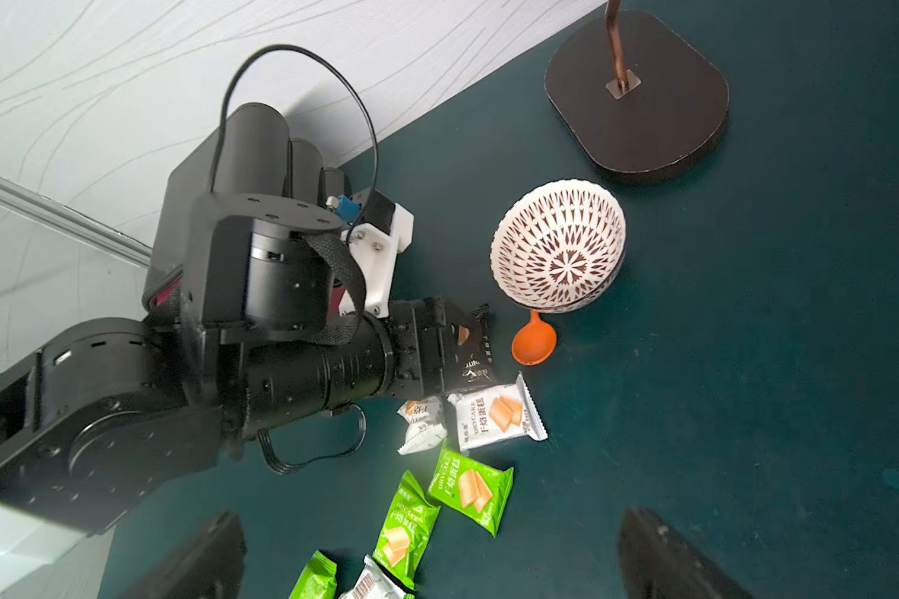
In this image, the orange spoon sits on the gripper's right.
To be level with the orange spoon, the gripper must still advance 260 millimetres.
